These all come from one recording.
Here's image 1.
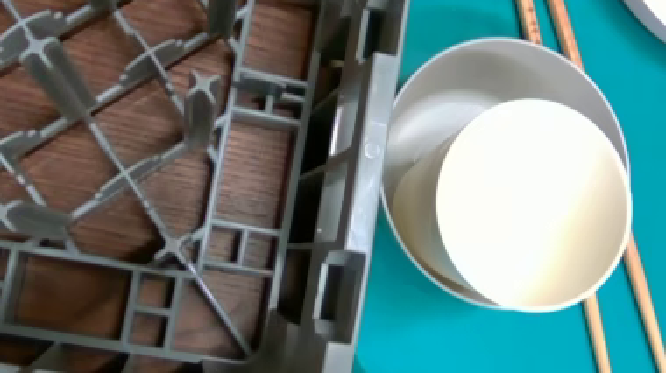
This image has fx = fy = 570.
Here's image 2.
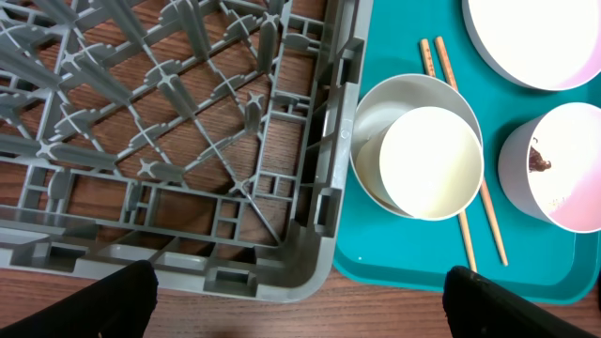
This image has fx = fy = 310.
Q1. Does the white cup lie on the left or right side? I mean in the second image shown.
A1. right

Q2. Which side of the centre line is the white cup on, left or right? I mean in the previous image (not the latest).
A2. right

